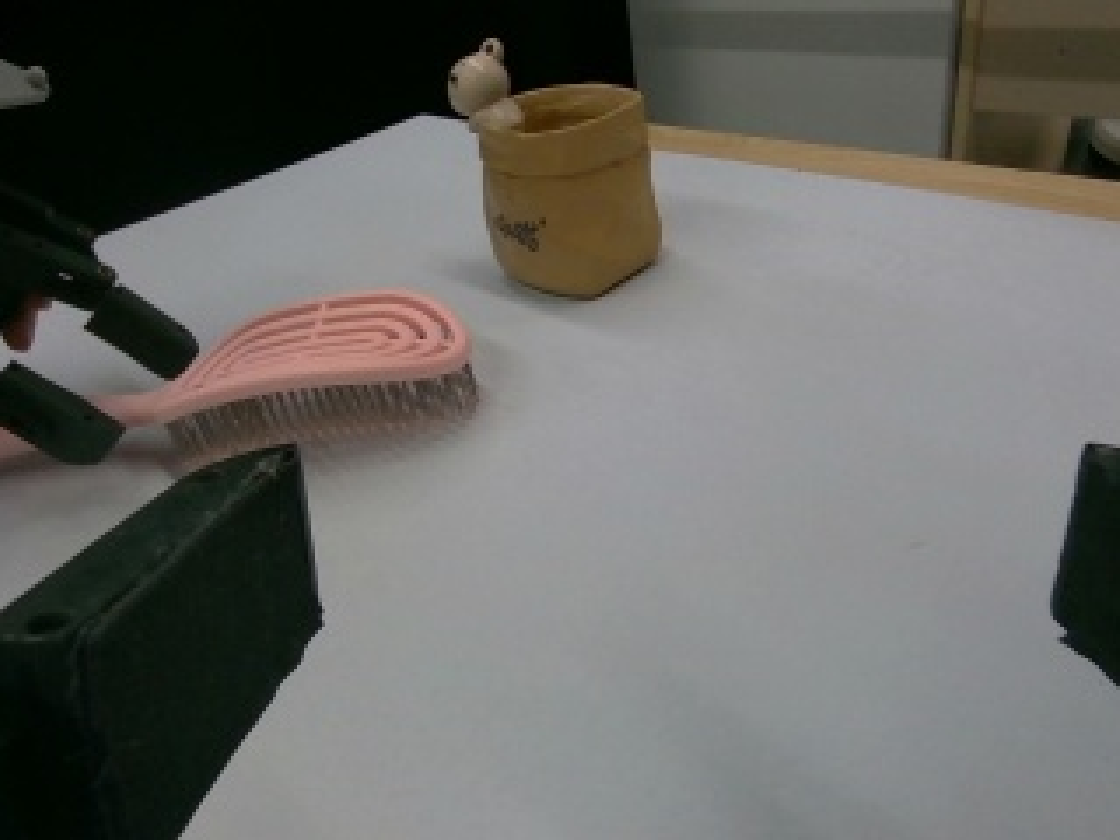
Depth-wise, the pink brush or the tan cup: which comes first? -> The pink brush
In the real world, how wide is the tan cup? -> Roughly 7.6 cm
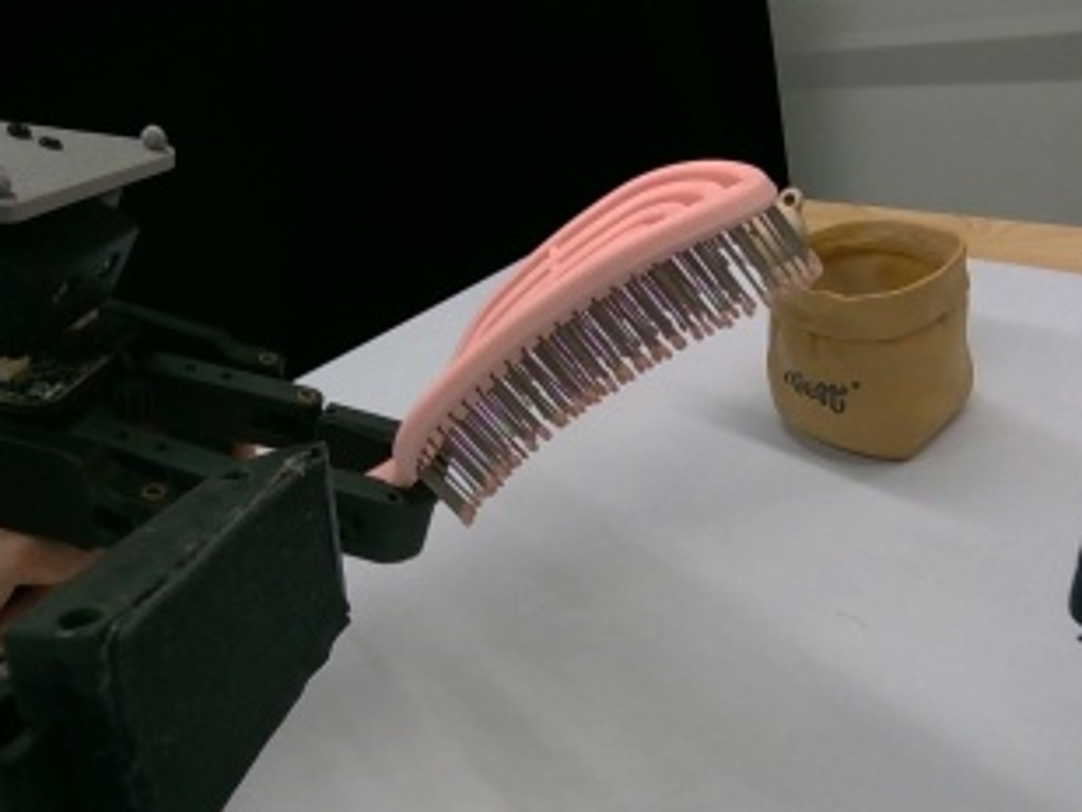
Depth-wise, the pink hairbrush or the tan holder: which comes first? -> The pink hairbrush
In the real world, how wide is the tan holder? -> Roughly 7.5 cm
